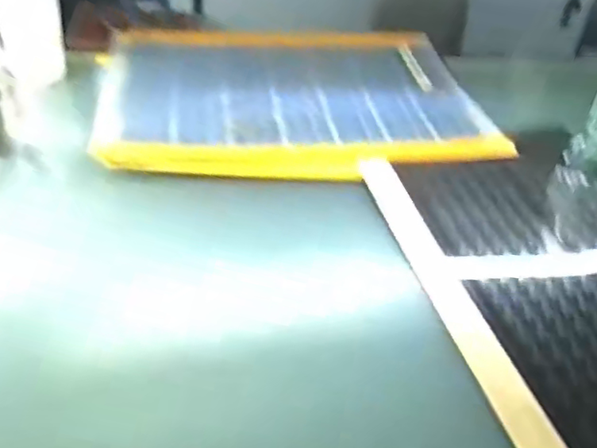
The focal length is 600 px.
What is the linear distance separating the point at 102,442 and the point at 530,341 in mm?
420

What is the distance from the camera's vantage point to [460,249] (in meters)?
0.692

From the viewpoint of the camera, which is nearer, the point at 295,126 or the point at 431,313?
the point at 431,313

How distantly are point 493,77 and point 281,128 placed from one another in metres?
0.550

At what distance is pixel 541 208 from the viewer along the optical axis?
77.4 centimetres

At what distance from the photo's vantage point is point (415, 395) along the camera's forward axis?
524mm

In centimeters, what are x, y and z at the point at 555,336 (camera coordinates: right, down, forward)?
(25.7, 11.2, 59.0)

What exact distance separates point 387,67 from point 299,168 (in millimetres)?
365

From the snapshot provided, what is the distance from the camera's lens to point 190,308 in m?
0.668

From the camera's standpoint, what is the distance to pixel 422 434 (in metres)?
0.500

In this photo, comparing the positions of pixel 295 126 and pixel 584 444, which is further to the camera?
pixel 295 126

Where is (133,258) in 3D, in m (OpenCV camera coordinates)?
(-0.200, 0.042, 0.737)

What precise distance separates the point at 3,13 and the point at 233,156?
16.16 inches

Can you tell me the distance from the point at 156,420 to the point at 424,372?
0.254m

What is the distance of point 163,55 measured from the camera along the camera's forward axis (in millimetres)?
986

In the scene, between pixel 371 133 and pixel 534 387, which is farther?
pixel 371 133

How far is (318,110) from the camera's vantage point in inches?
35.23

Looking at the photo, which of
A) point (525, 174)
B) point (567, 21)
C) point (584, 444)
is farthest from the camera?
point (567, 21)

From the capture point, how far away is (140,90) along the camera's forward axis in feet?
2.925

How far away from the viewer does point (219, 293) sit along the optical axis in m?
0.688

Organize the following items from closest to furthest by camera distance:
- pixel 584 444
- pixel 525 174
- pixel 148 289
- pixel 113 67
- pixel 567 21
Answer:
pixel 584 444 → pixel 148 289 → pixel 525 174 → pixel 113 67 → pixel 567 21

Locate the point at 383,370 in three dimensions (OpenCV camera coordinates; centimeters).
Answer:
(7.9, 13.5, 54.8)

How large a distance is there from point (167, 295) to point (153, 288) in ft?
0.072
